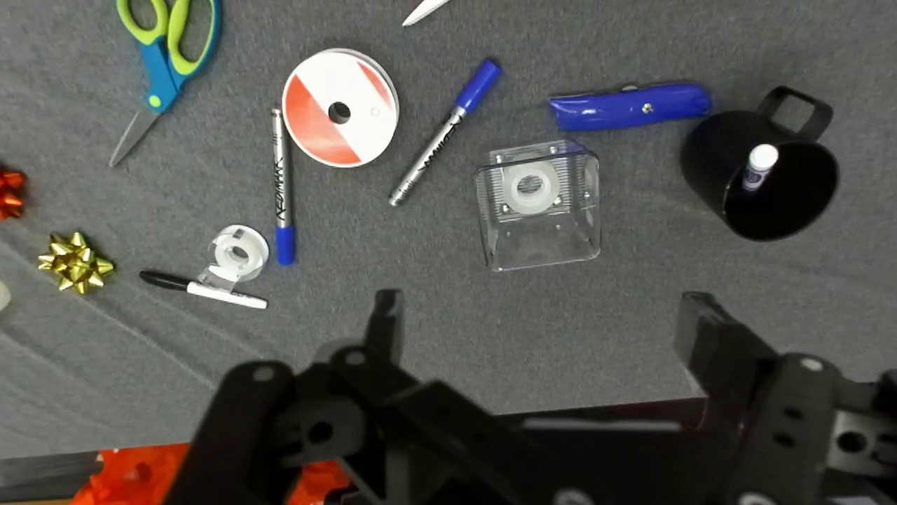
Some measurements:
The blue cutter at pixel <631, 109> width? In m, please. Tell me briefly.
The real width of the blue cutter at pixel <631, 109> is roughly 0.036m.

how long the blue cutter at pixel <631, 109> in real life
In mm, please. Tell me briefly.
The overall length of the blue cutter at pixel <631, 109> works out to 134mm.

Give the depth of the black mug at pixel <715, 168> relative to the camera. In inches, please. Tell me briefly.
In camera coordinates, the black mug at pixel <715, 168> has a depth of 16.6in.

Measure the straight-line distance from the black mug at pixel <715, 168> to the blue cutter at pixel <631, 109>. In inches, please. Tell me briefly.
Straight-line distance, the black mug at pixel <715, 168> to the blue cutter at pixel <631, 109>: 3.6in.

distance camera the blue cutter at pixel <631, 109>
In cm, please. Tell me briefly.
The camera is separated from the blue cutter at pixel <631, 109> by 46.2cm.

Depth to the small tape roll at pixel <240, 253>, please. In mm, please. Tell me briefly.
The small tape roll at pixel <240, 253> is at a depth of 571mm.

